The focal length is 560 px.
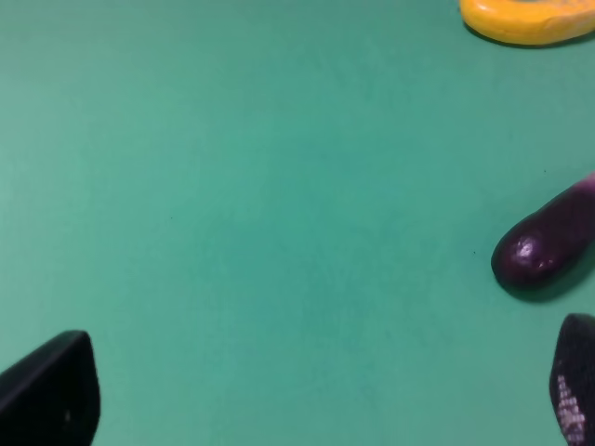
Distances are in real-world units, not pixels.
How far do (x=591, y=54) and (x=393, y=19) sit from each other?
0.181 meters

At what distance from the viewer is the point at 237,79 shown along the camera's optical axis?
498 millimetres

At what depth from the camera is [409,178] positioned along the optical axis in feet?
1.445

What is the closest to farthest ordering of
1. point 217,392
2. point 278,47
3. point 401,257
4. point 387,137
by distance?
point 217,392
point 401,257
point 387,137
point 278,47

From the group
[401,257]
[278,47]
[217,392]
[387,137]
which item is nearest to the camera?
[217,392]

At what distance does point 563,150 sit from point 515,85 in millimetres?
76

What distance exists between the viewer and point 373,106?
481mm

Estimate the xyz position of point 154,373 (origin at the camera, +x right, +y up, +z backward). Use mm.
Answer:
(-90, -97, -359)

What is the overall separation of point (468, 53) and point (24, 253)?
0.405 m

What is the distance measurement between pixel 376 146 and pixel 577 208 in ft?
0.506

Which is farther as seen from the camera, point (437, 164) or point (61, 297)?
point (437, 164)

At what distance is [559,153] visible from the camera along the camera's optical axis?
45.3cm

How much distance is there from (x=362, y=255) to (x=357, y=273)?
1.5cm

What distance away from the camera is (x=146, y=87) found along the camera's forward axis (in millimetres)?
493

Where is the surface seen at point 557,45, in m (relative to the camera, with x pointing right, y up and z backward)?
(0.237, 0.159, -0.520)

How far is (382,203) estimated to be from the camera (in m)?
0.428

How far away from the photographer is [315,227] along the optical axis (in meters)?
0.417

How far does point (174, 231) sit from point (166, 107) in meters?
0.125

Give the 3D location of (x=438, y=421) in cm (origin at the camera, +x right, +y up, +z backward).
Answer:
(8.5, -12.1, -34.3)

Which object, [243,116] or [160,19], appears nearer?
[243,116]

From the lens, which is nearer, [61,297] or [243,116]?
[61,297]

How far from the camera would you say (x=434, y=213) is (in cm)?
42.3

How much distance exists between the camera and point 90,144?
459mm
